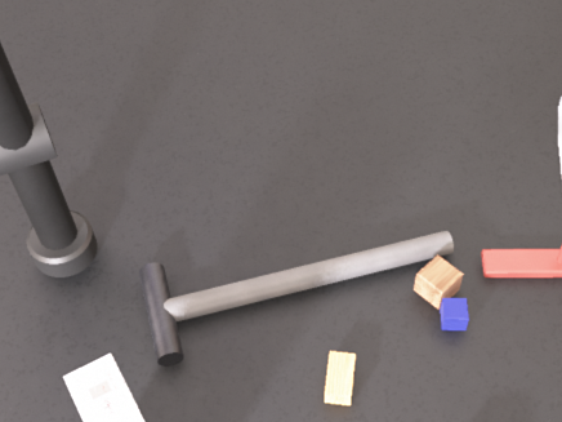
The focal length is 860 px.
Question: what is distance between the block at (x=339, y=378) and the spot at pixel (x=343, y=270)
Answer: about 12 cm

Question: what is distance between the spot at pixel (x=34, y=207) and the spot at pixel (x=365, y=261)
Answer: about 34 cm

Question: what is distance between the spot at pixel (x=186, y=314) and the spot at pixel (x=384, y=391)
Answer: about 21 cm

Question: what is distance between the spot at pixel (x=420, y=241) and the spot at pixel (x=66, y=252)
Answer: about 38 cm

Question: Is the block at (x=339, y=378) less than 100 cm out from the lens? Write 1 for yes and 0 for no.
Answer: 1

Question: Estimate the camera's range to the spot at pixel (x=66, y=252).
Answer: about 91 cm

